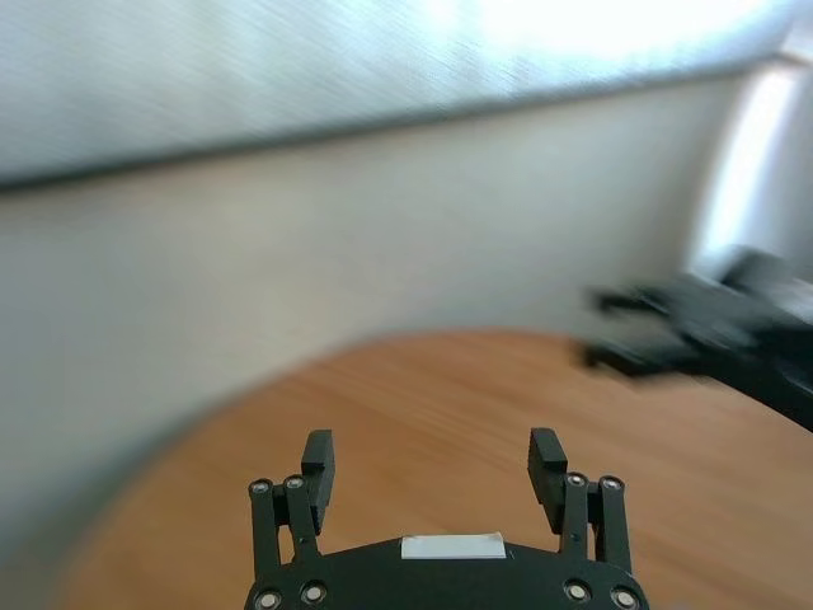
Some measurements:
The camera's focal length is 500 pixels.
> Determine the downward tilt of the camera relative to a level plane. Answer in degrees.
28 deg
